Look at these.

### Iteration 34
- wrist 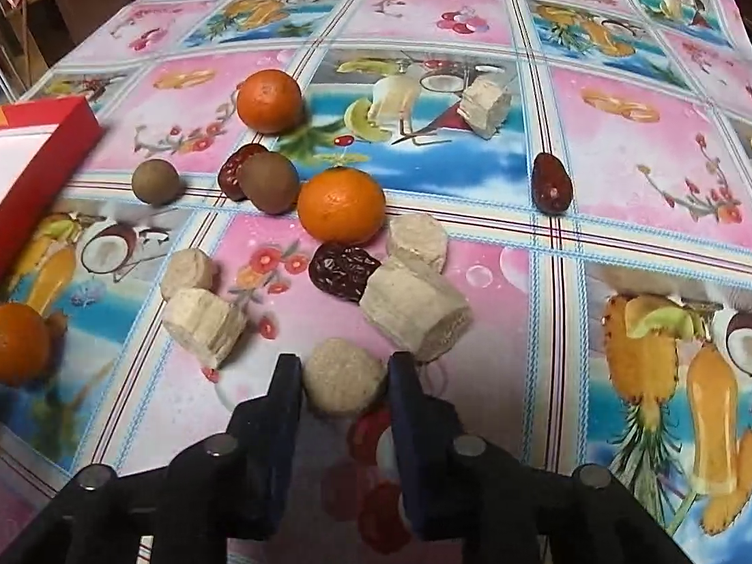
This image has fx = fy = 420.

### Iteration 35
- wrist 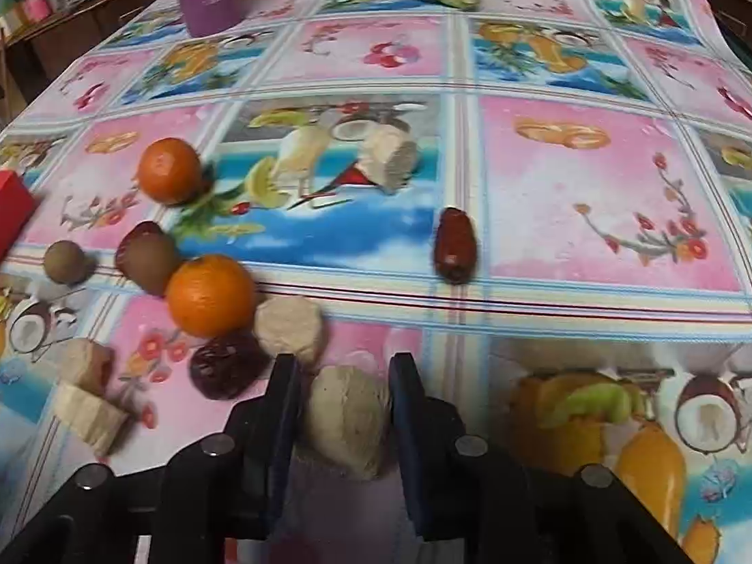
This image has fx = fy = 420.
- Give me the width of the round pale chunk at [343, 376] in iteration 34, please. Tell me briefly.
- It measures about 0.9 inches.
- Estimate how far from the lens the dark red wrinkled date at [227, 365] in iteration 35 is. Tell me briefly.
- Looks like 5.0 inches.
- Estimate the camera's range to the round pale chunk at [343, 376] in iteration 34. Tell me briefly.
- It's 4.5 inches away.
